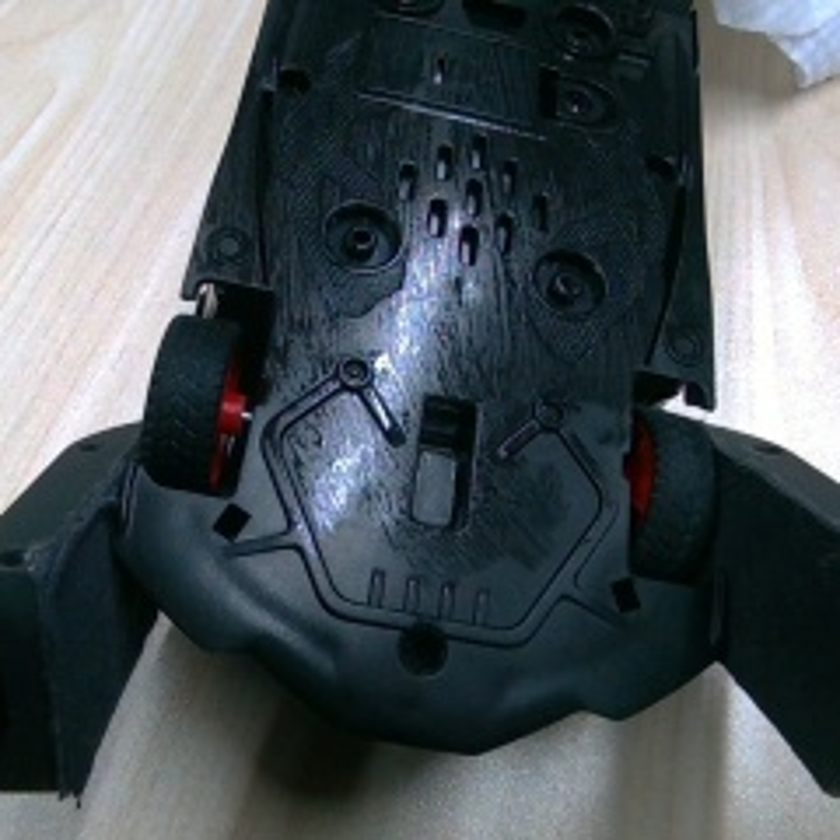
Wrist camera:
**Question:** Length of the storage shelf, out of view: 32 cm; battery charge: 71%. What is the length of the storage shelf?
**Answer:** 32 cm

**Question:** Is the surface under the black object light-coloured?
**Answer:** Yes, it is light-coloured.

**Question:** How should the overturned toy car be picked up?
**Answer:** Grip the chassis sides, avoiding the wheels.

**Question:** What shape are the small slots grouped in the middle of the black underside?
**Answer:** They are narrow, elongated slots with a roughly rectangular shape.

